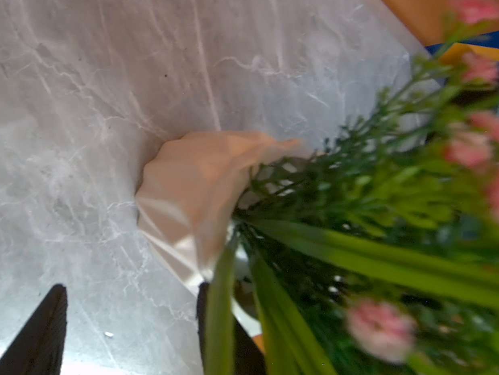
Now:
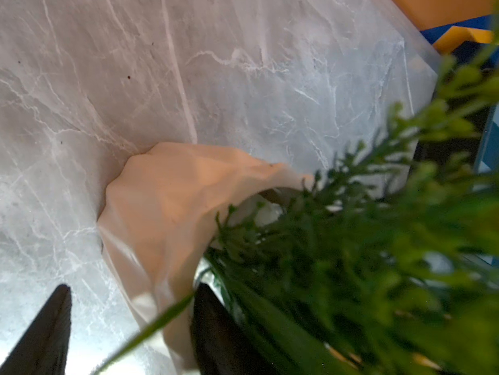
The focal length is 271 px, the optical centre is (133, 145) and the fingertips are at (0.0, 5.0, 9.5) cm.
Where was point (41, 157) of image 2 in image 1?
[93, 139]
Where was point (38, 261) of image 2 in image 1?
[86, 227]
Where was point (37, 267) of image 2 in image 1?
[85, 231]
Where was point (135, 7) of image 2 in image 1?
[172, 18]
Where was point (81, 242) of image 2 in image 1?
[121, 214]
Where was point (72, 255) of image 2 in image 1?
[114, 224]
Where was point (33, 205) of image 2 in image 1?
[85, 178]
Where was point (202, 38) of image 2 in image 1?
[227, 45]
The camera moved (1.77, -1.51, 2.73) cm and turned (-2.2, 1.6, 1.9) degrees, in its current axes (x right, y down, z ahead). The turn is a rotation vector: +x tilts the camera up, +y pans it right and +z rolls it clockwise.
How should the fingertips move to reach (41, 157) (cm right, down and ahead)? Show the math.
Match in image 1: (93, 139)
Lens distortion: small
Without the rotation = (93, 139) rotated by (2.2, -1.6, -1.9) degrees = (85, 130)
Parallax in x = 85 − 41 = 44 px
Pixels from centre = 85 − 133 = -48 px
Depth = (focal length × move right − pixels from centre × move ahead) ÷ parallax = (271 × 1.77 − (-48) × 2.73) ÷ 44 = (479.67 − (-131.04)) ÷ 44 = 610.71 ÷ 44 = 13.9 cm
Right of the camera = (x − centre x) × depth ÷ focal length = (41 − 133) × 13.9 ÷ 271 = -4.7 cm
Down from the camera = (y − centre y) × depth ÷ focal length = (157 − 145) × 13.9 ÷ 271 = 0.6 cm
Offset = (right, down, depth) − fingertips = (-4.7, 0.6, 13.9) − (0.0, 5.0, 9.5) = (-4.7, -4.4, 4.4) cm
Would closing now pinch that exact spot? no
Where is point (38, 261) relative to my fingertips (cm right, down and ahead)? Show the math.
Match in image 1: (86, 227)
Lens distortion: small
Without the rotation = (86, 227) rotated by (2.2, -1.6, -1.9) degrees = (81, 218)
Parallax in x = 81 − 38 = 43 px
Pixels from centre = 81 − 133 = -52 px
Depth = (focal length × move right − pixels from centre × move ahead) ÷ parallax = (271 × 1.77 − (-52) × 2.73) ÷ 43 = (479.67 − (-141.96)) ÷ 43 = 621.63 ÷ 43 = 14.5 cm
Right of the camera ≈ -5.1 cm
Down from the camera ≈ 5.9 cm
Offset = (right, down, depth) − fingertips = (-5.1, 5.9, 14.5) − (0.0, 5.0, 9.5) = (-5.1, 0.9, 5.0) cm
Would closing now pinch that exact spot? no
